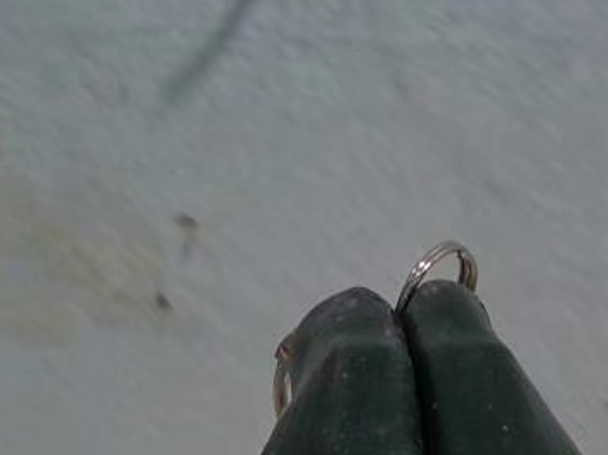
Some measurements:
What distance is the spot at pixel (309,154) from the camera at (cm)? 15.4 cm
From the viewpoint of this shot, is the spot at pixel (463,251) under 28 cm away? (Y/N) Y
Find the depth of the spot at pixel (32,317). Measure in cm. 20.4 cm
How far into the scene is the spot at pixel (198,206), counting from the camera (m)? 0.170 m
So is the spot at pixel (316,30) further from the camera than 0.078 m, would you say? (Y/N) Y
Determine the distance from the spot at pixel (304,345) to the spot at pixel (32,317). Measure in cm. 14.1 cm
